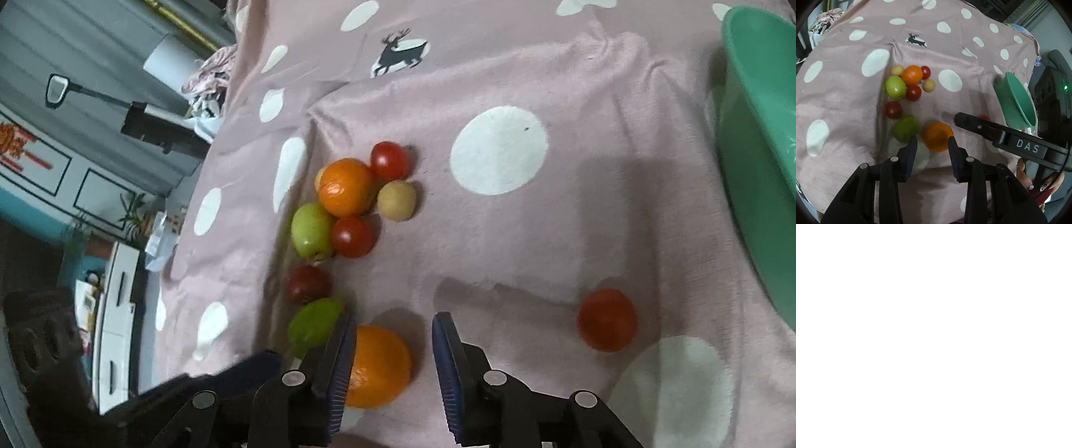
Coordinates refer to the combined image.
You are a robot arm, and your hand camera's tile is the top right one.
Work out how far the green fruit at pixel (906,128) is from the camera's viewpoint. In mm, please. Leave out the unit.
139
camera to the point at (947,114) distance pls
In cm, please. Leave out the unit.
21
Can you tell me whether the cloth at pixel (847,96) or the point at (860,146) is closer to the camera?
point at (860,146)
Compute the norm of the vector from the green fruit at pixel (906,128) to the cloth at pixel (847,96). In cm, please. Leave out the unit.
13
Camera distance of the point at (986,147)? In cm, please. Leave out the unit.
21
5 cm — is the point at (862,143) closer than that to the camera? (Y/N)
N
